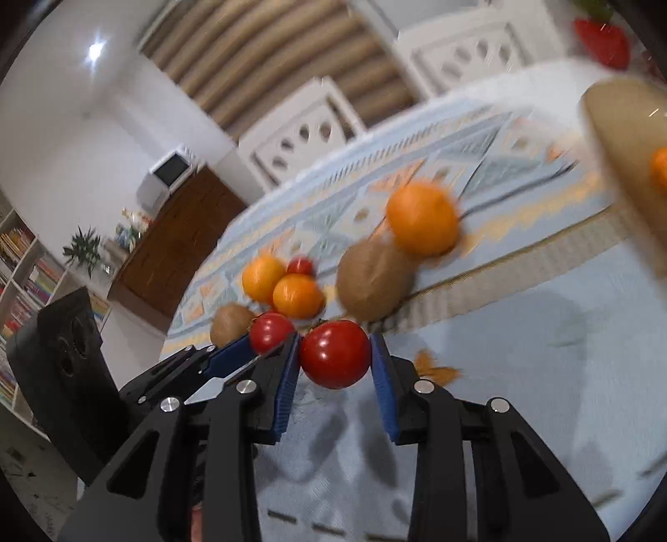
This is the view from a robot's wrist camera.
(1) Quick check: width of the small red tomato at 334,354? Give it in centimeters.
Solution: Roughly 3.2 centimeters.
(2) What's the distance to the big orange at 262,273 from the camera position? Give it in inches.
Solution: Roughly 10.8 inches.
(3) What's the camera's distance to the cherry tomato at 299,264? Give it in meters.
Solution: Roughly 0.270 meters.
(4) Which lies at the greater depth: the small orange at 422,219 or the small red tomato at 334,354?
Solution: The small orange.
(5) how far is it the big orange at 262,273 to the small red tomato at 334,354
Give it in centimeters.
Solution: Roughly 18.8 centimeters.
